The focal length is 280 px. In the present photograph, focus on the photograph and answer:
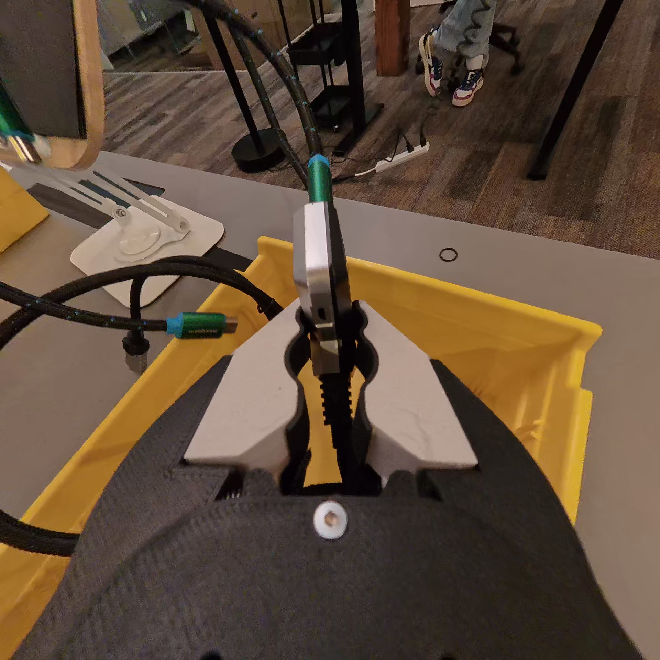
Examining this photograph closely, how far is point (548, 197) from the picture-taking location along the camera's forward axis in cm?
121.4

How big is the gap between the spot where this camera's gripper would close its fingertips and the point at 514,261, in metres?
0.230

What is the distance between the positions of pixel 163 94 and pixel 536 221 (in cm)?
372.8

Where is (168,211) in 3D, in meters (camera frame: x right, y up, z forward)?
(-0.209, 0.154, 0.359)

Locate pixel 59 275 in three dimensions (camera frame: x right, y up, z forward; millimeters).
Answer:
(-408, 82, 418)

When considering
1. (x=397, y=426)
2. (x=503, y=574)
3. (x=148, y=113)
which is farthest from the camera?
(x=148, y=113)

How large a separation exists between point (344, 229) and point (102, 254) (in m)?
0.369

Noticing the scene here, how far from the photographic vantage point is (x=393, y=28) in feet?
6.036

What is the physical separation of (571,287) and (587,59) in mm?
1515

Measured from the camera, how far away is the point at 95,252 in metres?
0.424

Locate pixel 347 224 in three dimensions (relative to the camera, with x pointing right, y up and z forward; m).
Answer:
(0.022, 0.135, 0.354)

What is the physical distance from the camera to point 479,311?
0.157 meters

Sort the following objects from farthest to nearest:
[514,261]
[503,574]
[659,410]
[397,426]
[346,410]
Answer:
[514,261], [659,410], [346,410], [397,426], [503,574]

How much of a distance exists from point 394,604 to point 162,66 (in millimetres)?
5130

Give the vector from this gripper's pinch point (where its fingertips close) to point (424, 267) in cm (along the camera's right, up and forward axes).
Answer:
(10.1, 5.2, 14.3)

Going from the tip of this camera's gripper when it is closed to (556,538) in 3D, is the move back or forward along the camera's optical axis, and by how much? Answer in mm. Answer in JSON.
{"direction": "back", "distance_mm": 101}

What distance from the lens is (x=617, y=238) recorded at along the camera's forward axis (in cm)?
104.9

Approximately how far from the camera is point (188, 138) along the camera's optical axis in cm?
223.5

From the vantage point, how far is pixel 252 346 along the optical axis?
0.098m

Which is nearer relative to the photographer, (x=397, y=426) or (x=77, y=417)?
(x=397, y=426)

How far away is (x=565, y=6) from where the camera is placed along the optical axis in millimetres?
2095

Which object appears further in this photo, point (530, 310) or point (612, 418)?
point (612, 418)

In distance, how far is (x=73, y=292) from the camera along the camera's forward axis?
12.0 centimetres

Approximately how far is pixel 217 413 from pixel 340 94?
2.487 m

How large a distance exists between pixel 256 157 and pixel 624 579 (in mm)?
2055

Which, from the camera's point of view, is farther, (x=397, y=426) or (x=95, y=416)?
(x=95, y=416)

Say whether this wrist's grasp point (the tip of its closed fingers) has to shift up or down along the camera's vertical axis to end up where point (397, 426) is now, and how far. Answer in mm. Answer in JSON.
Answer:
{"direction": "down", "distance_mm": 40}
